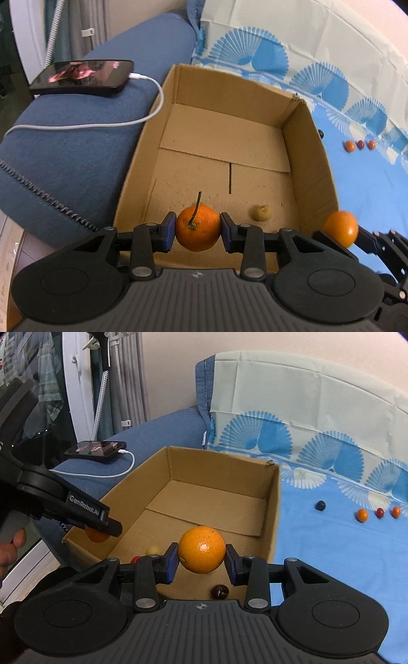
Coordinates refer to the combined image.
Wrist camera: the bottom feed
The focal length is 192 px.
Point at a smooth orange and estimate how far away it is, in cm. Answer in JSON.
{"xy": [201, 549], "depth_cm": 12.2}
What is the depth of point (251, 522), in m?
0.395
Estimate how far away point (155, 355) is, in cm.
79.5
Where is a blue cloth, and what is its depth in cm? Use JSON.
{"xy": [331, 549], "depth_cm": 35.3}
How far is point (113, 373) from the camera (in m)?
0.620
